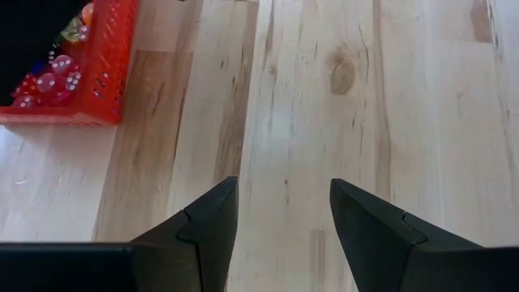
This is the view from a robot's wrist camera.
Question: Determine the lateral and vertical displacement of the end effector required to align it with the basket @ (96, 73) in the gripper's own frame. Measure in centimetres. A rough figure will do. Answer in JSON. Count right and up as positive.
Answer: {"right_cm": -11, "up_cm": 4}

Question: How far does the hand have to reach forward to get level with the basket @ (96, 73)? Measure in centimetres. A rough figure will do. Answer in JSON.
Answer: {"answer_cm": 6}

